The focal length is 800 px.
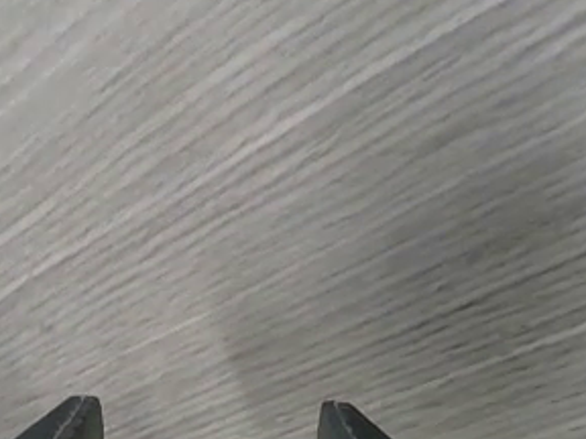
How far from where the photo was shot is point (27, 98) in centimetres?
22.0

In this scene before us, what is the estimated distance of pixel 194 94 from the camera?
0.20 meters

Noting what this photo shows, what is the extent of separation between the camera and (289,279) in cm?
18.5

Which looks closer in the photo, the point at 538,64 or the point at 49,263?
the point at 538,64

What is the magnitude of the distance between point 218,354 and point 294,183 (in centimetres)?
4.6

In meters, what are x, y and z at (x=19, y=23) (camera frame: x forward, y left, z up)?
(0.221, 0.075, 0.054)

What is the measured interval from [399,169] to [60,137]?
0.313ft

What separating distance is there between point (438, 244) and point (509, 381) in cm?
3.1

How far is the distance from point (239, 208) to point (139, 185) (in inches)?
1.17

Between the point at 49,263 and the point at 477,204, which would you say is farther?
the point at 49,263

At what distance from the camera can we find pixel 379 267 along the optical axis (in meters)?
0.17

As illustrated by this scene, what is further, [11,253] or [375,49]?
[11,253]

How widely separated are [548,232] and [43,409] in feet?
0.47

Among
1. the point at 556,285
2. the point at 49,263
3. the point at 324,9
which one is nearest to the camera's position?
the point at 556,285

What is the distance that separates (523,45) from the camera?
16.3 cm

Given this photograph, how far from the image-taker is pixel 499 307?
164 millimetres

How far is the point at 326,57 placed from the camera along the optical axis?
0.595 feet

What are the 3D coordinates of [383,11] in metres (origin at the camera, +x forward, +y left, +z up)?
(0.176, -0.018, 0.043)

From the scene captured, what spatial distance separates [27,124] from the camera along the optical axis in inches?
8.66

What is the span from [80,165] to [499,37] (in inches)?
4.30

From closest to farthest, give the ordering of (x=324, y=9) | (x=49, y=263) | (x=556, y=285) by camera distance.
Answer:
1. (x=556, y=285)
2. (x=324, y=9)
3. (x=49, y=263)

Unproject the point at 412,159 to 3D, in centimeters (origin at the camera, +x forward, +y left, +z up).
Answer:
(17.3, -2.4, 1.2)

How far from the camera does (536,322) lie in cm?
16.1
